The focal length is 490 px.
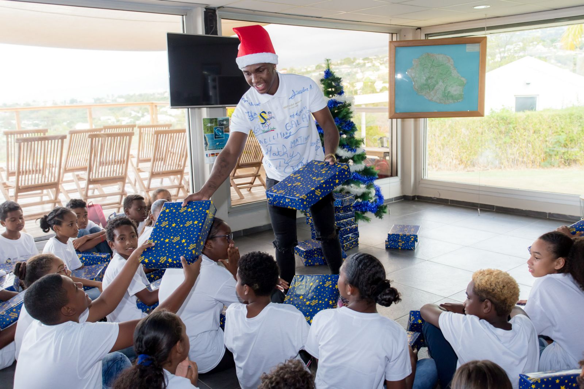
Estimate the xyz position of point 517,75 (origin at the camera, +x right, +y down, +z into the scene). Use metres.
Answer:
(3.02, -1.59, 6.59)

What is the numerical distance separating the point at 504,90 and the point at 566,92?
798 millimetres

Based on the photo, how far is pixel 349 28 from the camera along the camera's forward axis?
6.71m

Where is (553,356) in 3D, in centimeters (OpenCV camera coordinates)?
(116, 72, 219)

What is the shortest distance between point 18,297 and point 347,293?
201 centimetres

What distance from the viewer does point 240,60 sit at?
2887 mm

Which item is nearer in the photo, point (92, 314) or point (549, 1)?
point (92, 314)

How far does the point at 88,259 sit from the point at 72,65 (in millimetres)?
2334

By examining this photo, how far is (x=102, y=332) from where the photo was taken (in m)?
1.91

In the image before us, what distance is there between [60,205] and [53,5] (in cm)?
210

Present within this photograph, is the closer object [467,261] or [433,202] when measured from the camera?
[467,261]

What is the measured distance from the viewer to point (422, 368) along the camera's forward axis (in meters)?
2.30

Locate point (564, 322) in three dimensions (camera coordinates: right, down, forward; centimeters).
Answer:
(120, 56, 216)

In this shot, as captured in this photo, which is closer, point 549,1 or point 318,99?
point 318,99

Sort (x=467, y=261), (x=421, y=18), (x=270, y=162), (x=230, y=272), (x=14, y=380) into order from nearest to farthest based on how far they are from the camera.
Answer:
(x=14, y=380), (x=230, y=272), (x=270, y=162), (x=467, y=261), (x=421, y=18)

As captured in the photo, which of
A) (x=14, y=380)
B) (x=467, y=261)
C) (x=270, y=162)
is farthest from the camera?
(x=467, y=261)

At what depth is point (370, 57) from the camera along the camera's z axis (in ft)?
23.6

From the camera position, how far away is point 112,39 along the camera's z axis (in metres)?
5.34

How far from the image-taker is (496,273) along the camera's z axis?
2.08 meters

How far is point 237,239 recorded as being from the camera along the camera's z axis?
584 centimetres

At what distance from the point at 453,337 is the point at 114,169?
4469 millimetres

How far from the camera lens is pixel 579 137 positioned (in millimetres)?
6145

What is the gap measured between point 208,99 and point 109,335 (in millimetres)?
3739
